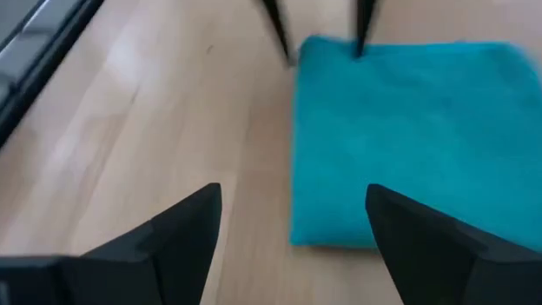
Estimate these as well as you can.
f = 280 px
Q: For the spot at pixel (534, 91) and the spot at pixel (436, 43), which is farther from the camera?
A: the spot at pixel (436, 43)
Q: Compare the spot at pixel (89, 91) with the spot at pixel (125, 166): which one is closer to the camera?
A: the spot at pixel (125, 166)
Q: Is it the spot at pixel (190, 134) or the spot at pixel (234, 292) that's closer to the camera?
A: the spot at pixel (234, 292)
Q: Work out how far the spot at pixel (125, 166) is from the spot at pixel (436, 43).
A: 0.252 m
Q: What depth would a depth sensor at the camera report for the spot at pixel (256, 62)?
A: 0.234 m
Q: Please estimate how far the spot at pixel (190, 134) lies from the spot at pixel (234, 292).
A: 0.111 m
